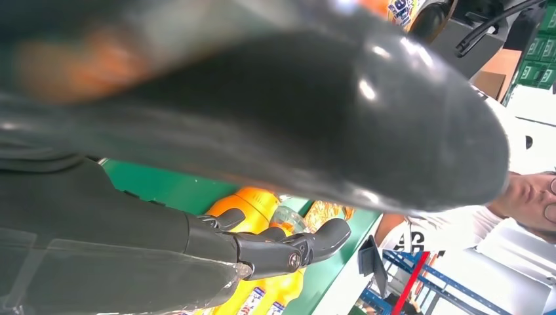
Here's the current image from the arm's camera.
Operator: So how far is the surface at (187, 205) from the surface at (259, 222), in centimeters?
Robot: Around 8.3 centimeters, point to point.
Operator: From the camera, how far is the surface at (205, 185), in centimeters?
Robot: Looks like 32.0 centimeters.
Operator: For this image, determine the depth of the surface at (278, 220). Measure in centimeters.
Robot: Maybe 42.9 centimeters.
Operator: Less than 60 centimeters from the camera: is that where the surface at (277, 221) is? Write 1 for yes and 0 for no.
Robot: 1
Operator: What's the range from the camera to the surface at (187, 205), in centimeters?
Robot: 31.2 centimeters from the camera.
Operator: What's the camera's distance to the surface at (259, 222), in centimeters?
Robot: Maybe 31.9 centimeters.
